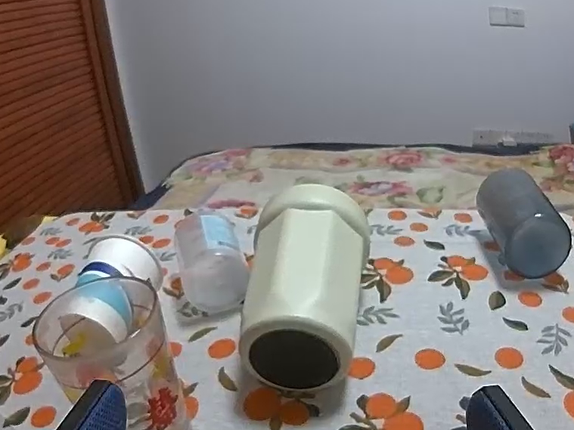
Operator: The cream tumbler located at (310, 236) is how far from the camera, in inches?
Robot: Close to 12.2 in.
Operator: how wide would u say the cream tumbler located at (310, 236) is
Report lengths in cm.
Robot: It's about 7.0 cm across.
